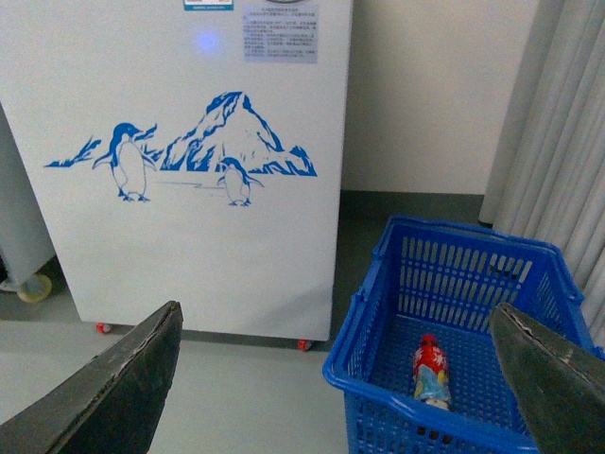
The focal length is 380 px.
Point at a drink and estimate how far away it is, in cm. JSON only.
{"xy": [432, 372], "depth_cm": 65.5}
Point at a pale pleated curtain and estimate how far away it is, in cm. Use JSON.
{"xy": [558, 142], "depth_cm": 78.8}
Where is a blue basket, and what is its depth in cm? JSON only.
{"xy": [444, 274], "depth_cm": 77.2}
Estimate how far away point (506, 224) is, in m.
1.056
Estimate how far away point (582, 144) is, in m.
0.665
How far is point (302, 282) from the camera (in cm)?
70.1
